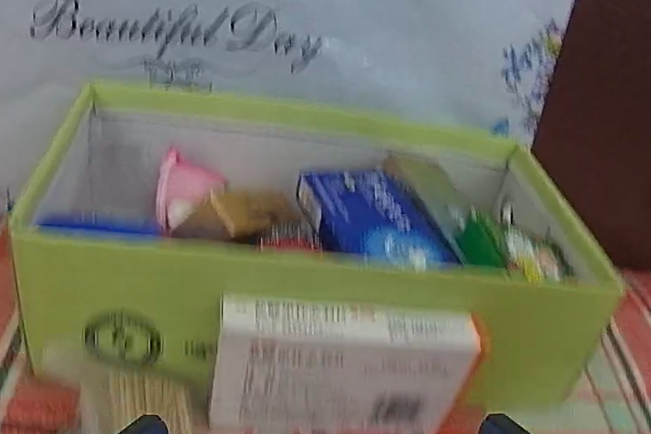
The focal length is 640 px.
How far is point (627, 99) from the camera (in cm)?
40.2
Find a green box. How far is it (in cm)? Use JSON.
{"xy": [143, 302], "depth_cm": 25.3}
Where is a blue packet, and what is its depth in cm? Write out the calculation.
Position in the image: (366, 213)
Endpoints: (297, 196), (437, 229)
Size in pixels = sqrt((437 - 297)^2 + (229 - 196)^2) = 144 px
True size: about 7.8 cm
Depth = focal length * true size / size in pixels = 640 * 7.8 / 144 = 34.7 cm
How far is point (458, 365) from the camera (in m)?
0.266
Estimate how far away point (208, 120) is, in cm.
36.9
